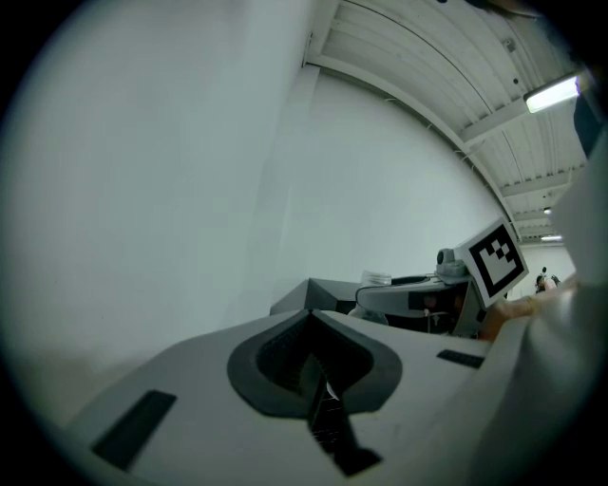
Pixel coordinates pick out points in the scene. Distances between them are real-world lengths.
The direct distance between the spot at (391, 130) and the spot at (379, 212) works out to 80.2 cm.
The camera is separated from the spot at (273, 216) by 64.4 cm.
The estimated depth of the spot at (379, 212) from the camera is 83.6 cm.
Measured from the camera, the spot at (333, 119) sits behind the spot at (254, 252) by 20.3 cm.
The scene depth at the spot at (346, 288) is 57.5 cm.
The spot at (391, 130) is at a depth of 92.8 cm.
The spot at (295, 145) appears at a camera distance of 69.5 cm.
